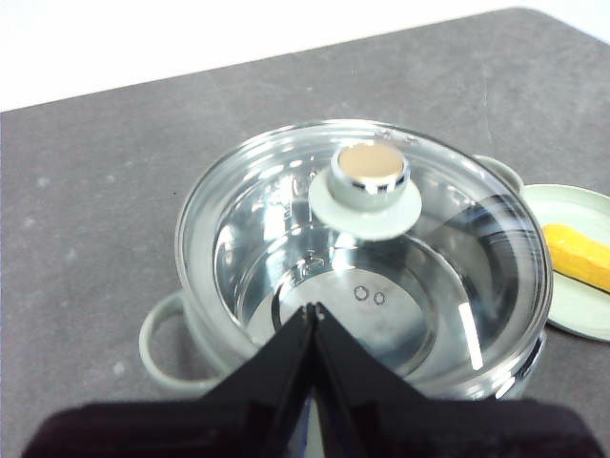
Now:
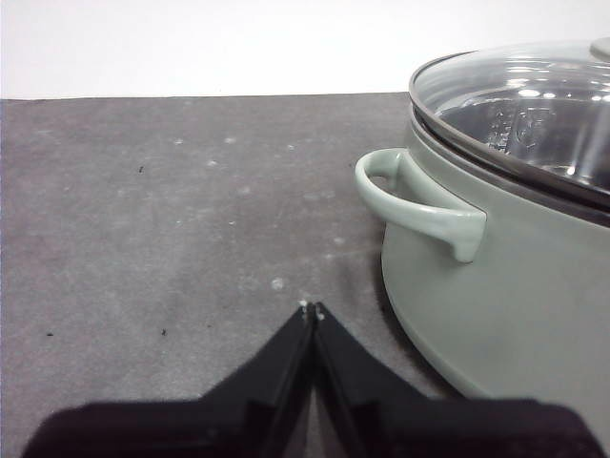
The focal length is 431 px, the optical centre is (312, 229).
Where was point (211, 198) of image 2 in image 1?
[37, 276]
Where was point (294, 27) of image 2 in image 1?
[83, 21]
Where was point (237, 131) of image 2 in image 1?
[49, 165]
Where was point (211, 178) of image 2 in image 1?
[31, 246]
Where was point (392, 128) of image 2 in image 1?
[212, 129]
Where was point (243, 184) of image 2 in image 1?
[68, 246]
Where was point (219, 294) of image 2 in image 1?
[67, 397]
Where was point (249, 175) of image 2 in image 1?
[72, 231]
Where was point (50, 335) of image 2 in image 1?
out of view
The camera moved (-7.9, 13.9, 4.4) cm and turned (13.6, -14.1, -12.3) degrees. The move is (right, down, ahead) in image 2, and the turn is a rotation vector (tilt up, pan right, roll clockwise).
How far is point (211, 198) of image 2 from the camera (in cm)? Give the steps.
Match in image 1: (37, 276)
Lens distortion: small
Without the rotation = (37, 276) rotated by (-13.6, 14.1, 12.3) degrees = (147, 326)
Parallax in y = 326 − 198 = 128 px
Pixels from centre = 326 − 229 = 97 px
Depth = (focal length × move down − pixels from centre × move ahead) / parallax = (431 × 13.9 − 97 × 4.4) / 128 = (5990.9 − 426.8) / 128 = 5564.1 / 128 = 43.5 cm
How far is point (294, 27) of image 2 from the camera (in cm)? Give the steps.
Match in image 1: (83, 21)
Lens distortion: small
Without the rotation = (83, 21) rotated by (-13.6, 14.1, 12.3) degrees = (248, 121)
Parallax in y = 121 − 27 = 94 px
Pixels from centre = 121 − 229 = -108 px
Depth = (focal length × move down − pixels from centre × move ahead) / parallax = (431 × 13.9 − (-108) × 4.4) / 94 = (5990.9 − (-475.2)) / 94 = 6466.1 / 94 = 68.8 cm
